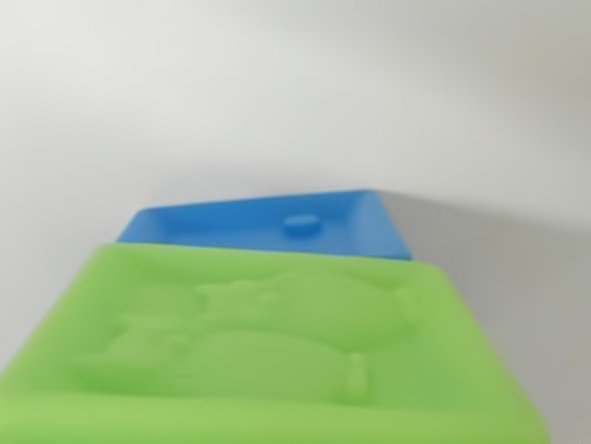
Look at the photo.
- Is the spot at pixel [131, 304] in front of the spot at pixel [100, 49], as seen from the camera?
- Yes.
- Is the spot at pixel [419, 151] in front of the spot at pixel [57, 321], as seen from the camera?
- No.
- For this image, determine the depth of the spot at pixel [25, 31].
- 167 millimeters.
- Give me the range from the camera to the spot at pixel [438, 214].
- 179 millimeters.
